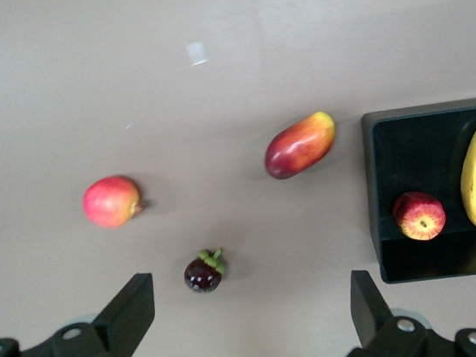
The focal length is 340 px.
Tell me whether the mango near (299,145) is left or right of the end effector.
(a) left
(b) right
b
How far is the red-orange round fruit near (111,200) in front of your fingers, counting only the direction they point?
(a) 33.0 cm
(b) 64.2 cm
a
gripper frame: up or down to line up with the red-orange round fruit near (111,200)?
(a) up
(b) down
b
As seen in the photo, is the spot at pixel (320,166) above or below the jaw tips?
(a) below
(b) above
b
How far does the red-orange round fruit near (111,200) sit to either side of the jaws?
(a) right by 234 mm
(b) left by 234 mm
b
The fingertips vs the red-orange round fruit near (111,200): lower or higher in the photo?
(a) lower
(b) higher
a
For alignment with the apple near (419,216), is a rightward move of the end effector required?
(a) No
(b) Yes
b
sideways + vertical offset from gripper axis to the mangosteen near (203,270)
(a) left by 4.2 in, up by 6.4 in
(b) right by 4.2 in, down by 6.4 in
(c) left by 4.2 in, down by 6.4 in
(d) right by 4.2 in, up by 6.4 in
c
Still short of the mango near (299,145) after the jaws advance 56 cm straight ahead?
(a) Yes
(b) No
b
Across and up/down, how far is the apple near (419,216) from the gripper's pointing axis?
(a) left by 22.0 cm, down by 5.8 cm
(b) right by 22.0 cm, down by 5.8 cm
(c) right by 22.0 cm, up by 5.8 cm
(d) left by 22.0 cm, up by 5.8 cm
b
